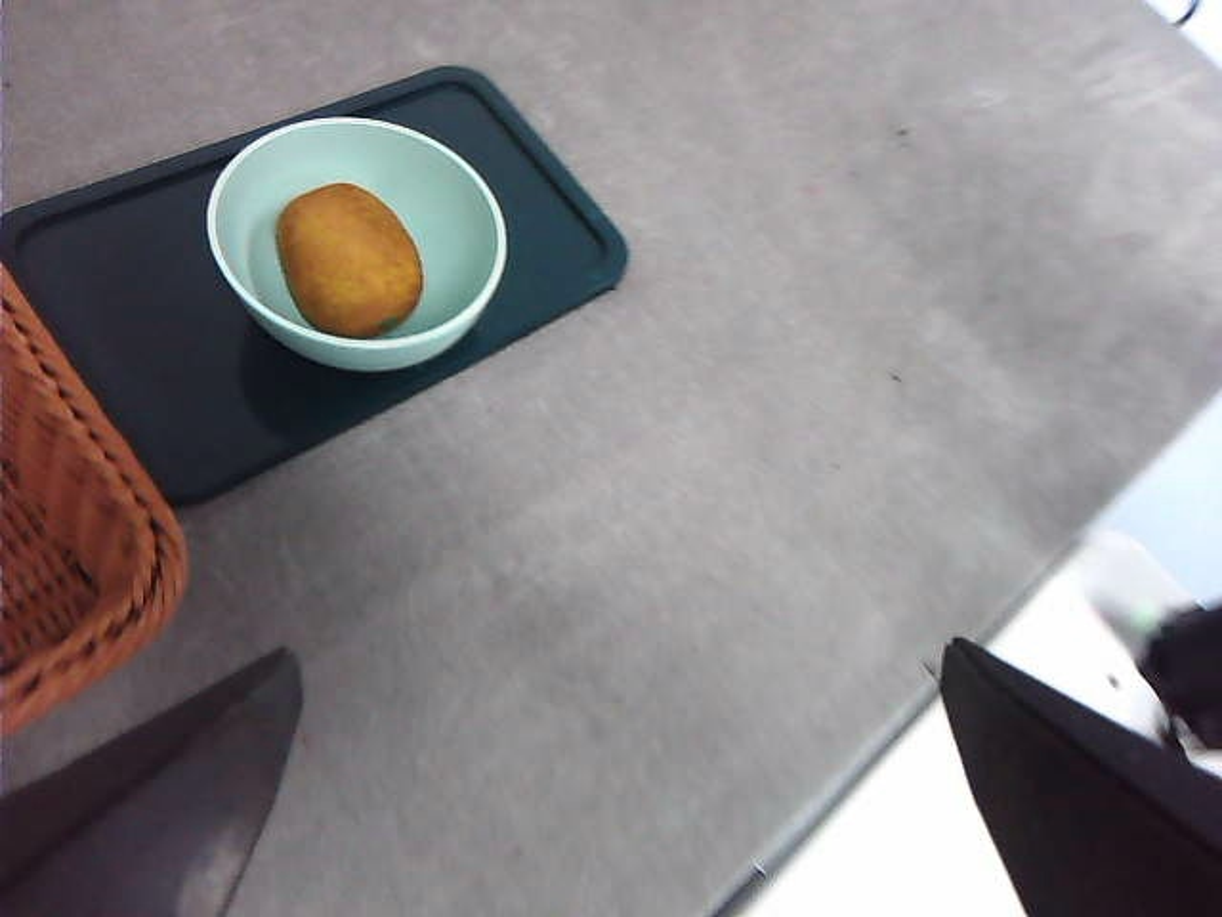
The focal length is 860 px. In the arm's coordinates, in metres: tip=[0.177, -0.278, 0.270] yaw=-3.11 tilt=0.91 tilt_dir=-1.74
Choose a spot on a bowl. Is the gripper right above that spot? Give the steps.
Bowl: at (422, 180)
Where the gripper would land: (474, 855)
Error right in the image ≈ -0.052 m
Error up in the image ≈ 0.286 m
Image right, in the arm's axes = (cos(yaw), sin(yaw)) = (cos(-3.11), sin(-3.11)) = (-1.000, -0.032)
Image up, in the arm's axes = (-sin(yaw), cos(yaw)) = (0.032, -1.000)
Move = error right * image right + error up * image up = -0.052 * (-1.000, -0.032) + 0.286 * (0.032, -1.000) = (0.061, -0.284) m
Goal = tip + move = (0.177, -0.278) + (0.061, -0.284) = (0.238, -0.562) m
Length of the move = sqrt(0.061^2 + (-0.284)^2) = 0.290 m
Lined up (within 0.02 m)? 0.290 >= 0.02, so no
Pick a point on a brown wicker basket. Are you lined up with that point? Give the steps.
Brown wicker basket: at (90, 535)
Where the gripper would land: (474, 855)
Error right in the image ≈ -0.148 m
Error up in the image ≈ 0.099 m
Image right, in the arm's axes = (cos(yaw), sin(yaw)) = (cos(-3.11), sin(-3.11)) = (-1.000, -0.032)
Image up, in the arm's axes = (-sin(yaw), cos(yaw)) = (0.032, -1.000)
Move = error right * image right + error up * image up = -0.148 * (-1.000, -0.032) + 0.099 * (0.032, -1.000) = (0.151, -0.094) m
Goal = tip + move = (0.177, -0.278) + (0.151, -0.094) = (0.328, -0.372) m
Length of the move = sqrt(0.151^2 + (-0.094)^2) = 0.178 m
Lined up (within 0.02 m)? 0.178 >= 0.02, so no
